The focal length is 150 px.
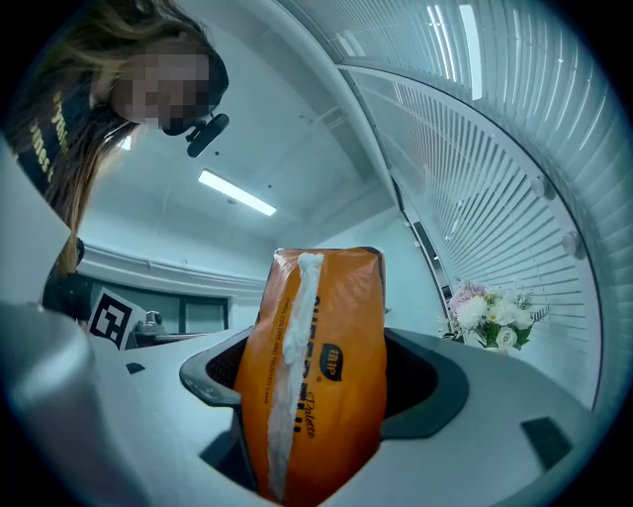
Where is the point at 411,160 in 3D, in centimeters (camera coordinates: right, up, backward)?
(57.6, 57.7, -74.3)

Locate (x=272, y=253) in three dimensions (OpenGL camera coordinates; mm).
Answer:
(-1267, 45, -4028)

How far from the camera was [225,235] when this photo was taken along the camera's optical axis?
299.1 cm

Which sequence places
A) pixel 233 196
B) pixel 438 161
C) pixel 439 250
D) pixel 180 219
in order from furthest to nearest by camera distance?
pixel 180 219
pixel 233 196
pixel 439 250
pixel 438 161

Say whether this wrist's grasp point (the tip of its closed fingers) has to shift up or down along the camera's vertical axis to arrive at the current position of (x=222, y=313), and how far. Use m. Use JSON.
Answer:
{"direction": "down", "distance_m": 1.170}

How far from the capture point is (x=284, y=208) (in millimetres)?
3143

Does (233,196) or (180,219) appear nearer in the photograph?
(233,196)

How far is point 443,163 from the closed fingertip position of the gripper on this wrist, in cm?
72.4

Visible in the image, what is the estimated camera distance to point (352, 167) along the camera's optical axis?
8.273 feet

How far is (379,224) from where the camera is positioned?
235.4 cm

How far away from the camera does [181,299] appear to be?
6.878ft

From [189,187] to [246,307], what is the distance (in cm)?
260.0

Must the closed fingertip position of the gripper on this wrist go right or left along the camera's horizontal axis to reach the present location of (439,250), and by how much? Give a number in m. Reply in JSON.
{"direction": "right", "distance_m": 0.929}

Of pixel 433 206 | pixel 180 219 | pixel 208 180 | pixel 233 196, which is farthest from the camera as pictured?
pixel 180 219

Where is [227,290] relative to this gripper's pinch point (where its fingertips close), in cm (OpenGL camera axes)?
(-180.9, -67.1, -259.4)

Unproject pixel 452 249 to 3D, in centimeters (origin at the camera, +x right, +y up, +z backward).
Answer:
(80.0, 3.4, -71.5)

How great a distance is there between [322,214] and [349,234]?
0.926 m

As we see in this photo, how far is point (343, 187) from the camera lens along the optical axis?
3.067 m

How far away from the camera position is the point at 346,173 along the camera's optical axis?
2.624 m

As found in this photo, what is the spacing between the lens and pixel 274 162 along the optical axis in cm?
218.1

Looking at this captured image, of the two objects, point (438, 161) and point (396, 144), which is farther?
point (396, 144)

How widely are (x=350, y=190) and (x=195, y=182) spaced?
2.961 m

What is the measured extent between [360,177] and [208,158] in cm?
273.9

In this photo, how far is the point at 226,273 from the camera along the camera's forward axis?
8.051 ft

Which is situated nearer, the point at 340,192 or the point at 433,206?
the point at 433,206

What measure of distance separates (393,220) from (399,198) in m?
0.415

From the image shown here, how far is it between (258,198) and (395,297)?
96.33 inches
